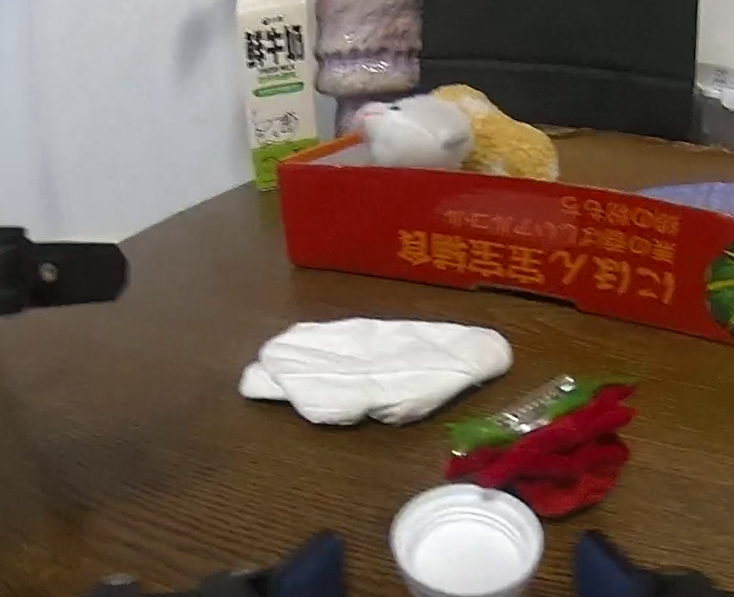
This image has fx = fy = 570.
Q1. Which is nearer to the camera, would you say: the spot at pixel (384, 368) or the spot at pixel (638, 526)?
A1. The spot at pixel (638, 526)

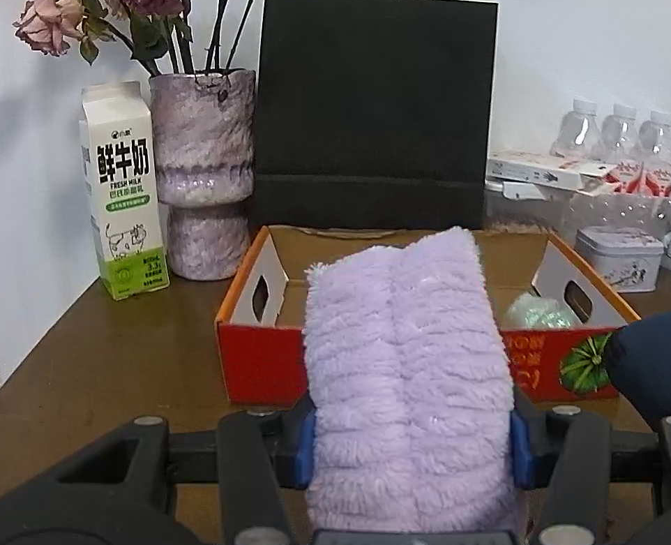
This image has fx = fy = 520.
Q2. Which is nearer to the camera, would you say: the spot at pixel (380, 521) or the spot at pixel (108, 226)?
A2. The spot at pixel (380, 521)

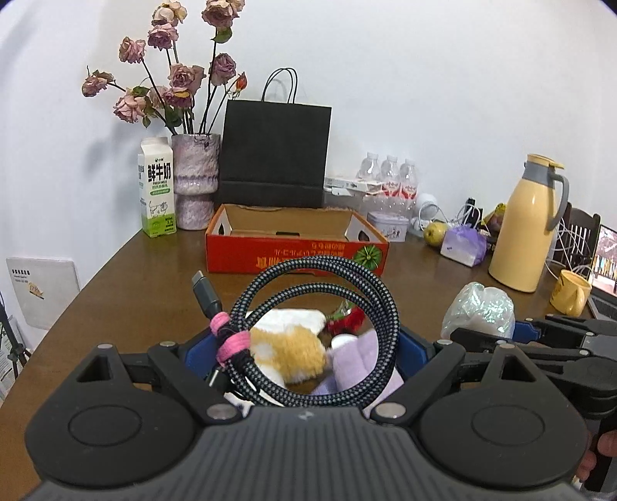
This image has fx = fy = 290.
Q3. Which is nearer to the camera, would you say: the spot at pixel (127, 325) or the spot at pixel (78, 358)?
A3. The spot at pixel (78, 358)

